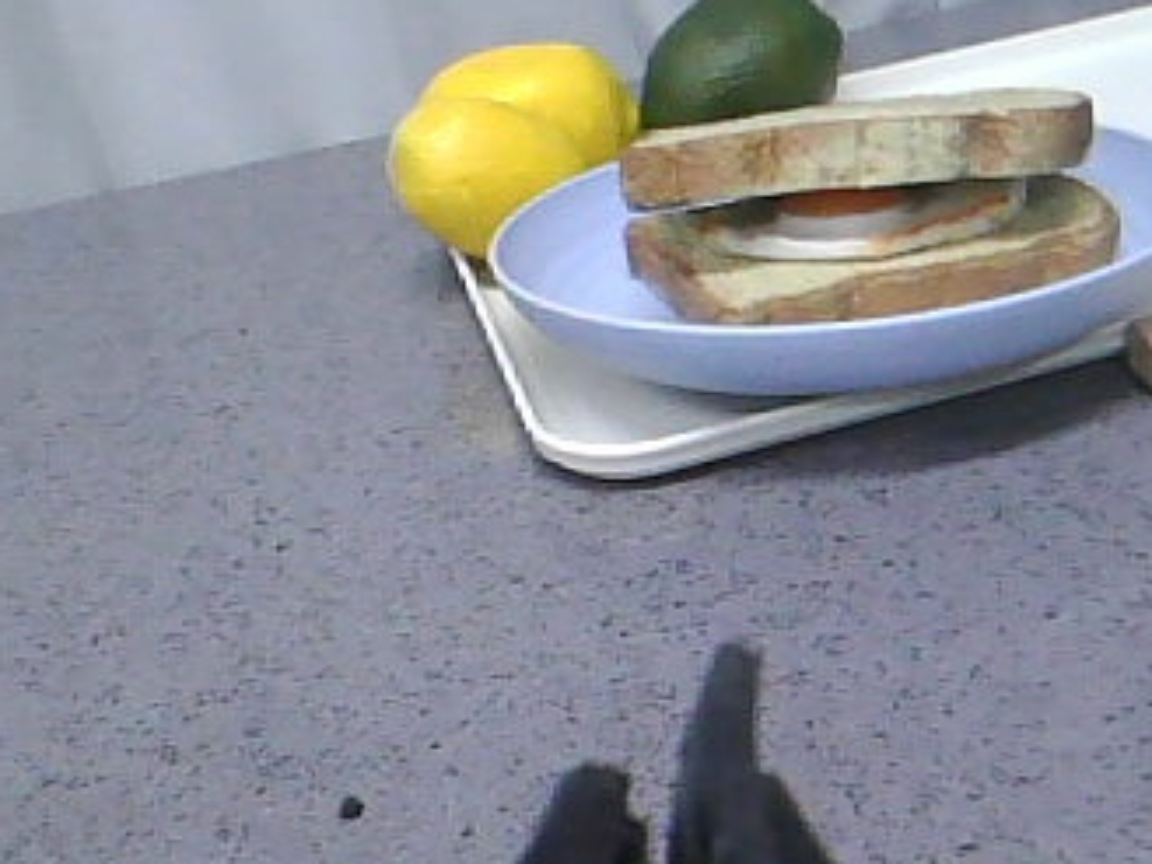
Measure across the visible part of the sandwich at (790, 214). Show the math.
Physical span ≈ 15.4 cm
Opposite edges: (624, 229), (1098, 189)
Apparent span = √((1098 − 624)² + (229 − 189)²) = 476 px
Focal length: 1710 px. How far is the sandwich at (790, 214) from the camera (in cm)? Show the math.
Distance = focal length × physical span / apparent span = 1710 × 15.4 / 476 = 55.3 cm
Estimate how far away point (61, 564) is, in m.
0.50
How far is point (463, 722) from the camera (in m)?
0.41
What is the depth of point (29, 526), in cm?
52.5
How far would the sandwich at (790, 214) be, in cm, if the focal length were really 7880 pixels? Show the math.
Distance = focal length × physical span / apparent span = 7880 × 15.4 / 476 = 254.9 cm
